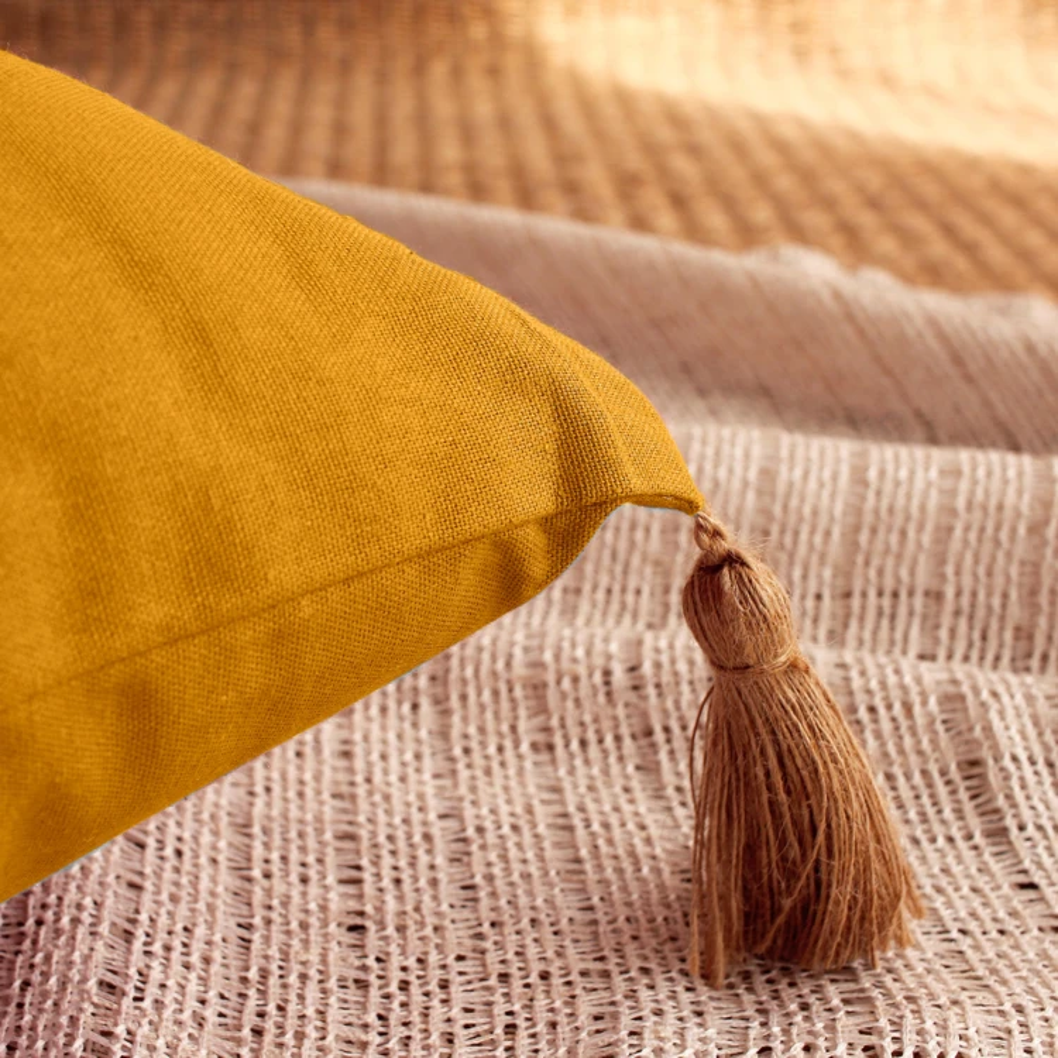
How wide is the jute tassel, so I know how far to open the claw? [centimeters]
About 3.3 centimetres across.
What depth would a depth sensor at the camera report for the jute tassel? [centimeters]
Roughly 33.0 centimetres from the viewpoint.
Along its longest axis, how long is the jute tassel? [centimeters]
It's about 8.5 centimetres long.
